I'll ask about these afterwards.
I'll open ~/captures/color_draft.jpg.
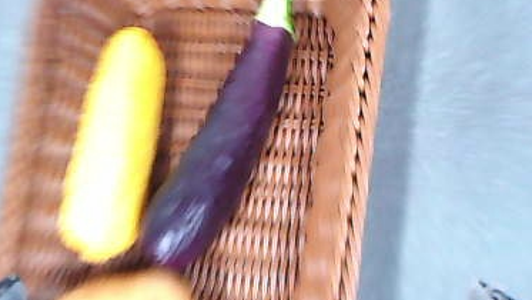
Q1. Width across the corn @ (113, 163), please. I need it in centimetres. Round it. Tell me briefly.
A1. Something like 4 cm.

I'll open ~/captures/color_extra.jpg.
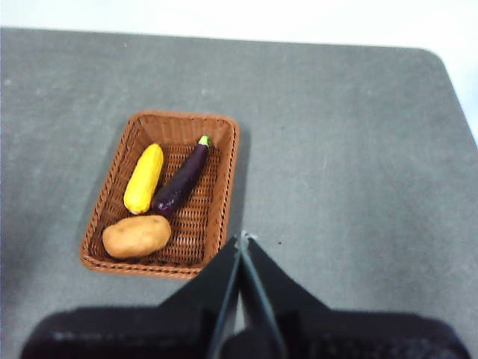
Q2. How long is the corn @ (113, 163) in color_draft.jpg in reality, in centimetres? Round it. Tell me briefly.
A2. Somewhere around 13 cm.

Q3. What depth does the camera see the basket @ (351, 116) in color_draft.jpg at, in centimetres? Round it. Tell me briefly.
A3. Looks like 31 cm.

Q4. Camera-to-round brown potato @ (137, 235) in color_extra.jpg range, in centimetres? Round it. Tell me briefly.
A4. About 46 cm from the camera.

